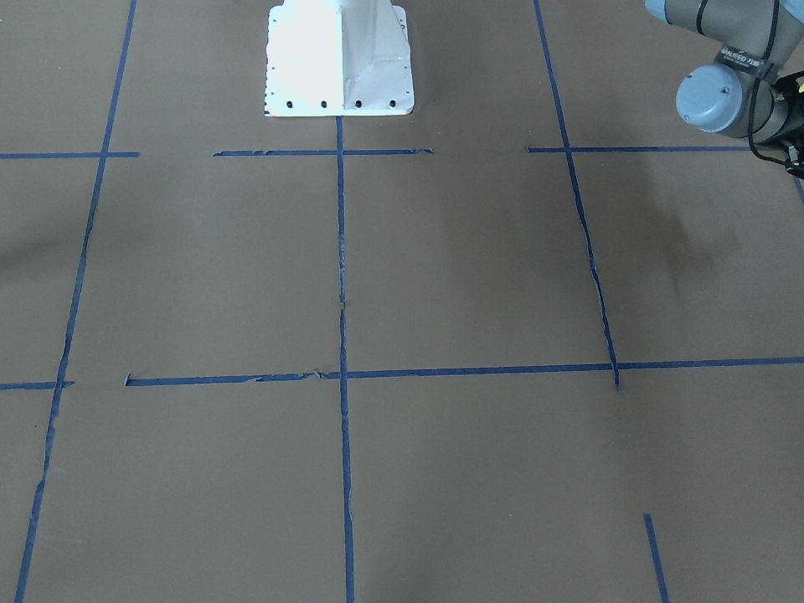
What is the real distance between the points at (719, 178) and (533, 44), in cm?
42.5
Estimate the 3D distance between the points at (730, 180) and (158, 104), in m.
1.011
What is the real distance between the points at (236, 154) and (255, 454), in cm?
50.4
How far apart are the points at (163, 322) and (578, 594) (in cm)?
67.3
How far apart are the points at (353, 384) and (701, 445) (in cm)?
49.6
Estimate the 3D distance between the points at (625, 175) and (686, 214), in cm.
12.0
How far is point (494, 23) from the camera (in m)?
1.139
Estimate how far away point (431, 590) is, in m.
0.725
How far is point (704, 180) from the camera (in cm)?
101.2
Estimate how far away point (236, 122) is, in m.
1.015
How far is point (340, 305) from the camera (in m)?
0.879
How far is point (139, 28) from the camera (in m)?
1.091
